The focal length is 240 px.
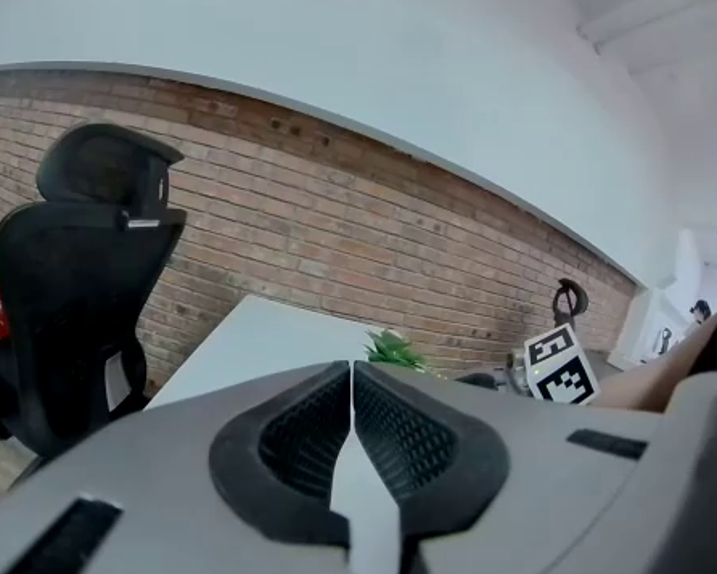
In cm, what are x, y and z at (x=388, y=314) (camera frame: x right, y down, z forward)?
(12.4, 11.6, 102.7)

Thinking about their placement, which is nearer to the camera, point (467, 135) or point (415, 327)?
point (467, 135)

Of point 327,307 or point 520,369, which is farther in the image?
point 327,307

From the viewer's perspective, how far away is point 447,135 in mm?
727

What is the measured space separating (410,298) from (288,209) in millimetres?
612

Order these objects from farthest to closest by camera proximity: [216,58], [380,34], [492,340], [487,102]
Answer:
[492,340], [487,102], [380,34], [216,58]

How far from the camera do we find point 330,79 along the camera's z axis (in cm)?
59.1

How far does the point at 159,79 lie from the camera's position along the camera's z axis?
54.1 centimetres

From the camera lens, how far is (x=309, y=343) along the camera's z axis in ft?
2.333

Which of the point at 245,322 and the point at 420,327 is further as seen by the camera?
the point at 420,327

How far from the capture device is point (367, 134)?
72.1 centimetres

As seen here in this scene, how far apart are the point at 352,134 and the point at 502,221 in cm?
79.8

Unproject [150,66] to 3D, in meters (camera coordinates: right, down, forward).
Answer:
(-0.706, -0.703, 0.434)

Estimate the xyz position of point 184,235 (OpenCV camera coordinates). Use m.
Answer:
(-0.642, -0.168, 0.755)

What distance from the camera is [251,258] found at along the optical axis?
83.6 cm

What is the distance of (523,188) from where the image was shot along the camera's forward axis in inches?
33.80

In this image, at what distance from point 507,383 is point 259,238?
32.33 inches

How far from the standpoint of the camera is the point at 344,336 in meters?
0.833

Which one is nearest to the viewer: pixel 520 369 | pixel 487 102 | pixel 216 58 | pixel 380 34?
pixel 520 369

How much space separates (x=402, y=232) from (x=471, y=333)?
0.642 metres

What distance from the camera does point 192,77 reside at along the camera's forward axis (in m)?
0.511

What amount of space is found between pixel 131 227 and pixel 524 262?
1.526 metres

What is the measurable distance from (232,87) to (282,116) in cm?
20.3
